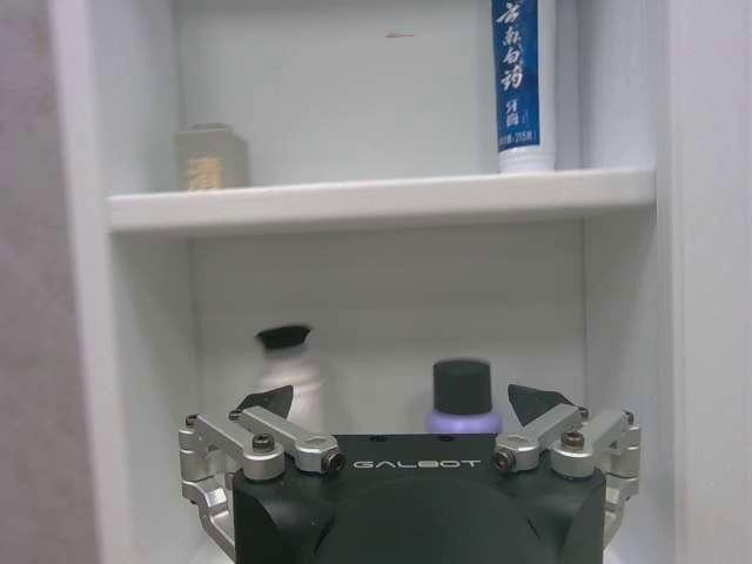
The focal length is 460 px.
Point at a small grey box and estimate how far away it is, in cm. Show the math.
Pixel: (212, 159)
Endpoints: (177, 159), (248, 153)
Size in the image = √((248 − 177)² + (159 − 153)²) = 71 px
Real size ≈ 4.1 cm
Depth = focal length × real size / size in the image = 460 × 4.1 / 71 = 26.6 cm
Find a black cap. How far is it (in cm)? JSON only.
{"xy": [460, 400], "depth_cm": 26.5}
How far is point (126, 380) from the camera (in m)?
0.233
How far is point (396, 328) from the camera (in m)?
0.318
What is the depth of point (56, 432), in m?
0.335
